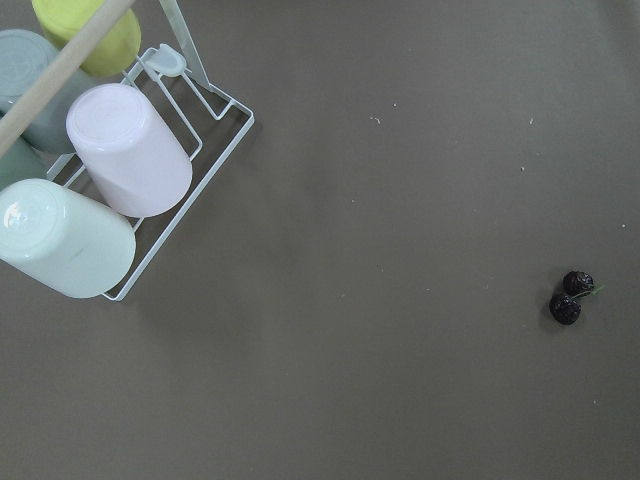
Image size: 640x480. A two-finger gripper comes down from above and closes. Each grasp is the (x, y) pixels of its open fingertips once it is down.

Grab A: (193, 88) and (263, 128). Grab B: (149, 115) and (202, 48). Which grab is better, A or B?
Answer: B

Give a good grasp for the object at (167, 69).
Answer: [[160, 103], [193, 60]]

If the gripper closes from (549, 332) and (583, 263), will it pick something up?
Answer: Yes

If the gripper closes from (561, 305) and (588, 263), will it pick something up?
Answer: No

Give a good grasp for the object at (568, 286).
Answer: [[543, 319], [594, 276]]

